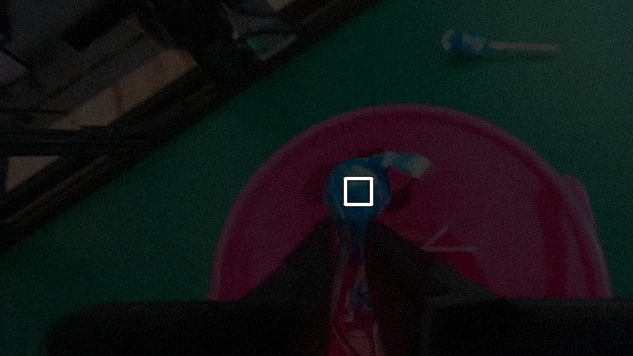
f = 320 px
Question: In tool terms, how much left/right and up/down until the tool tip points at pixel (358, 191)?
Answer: Roughly 0.4 cm to the right and 0.9 cm up.

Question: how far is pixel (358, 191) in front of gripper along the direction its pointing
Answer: Still 1.6 cm.

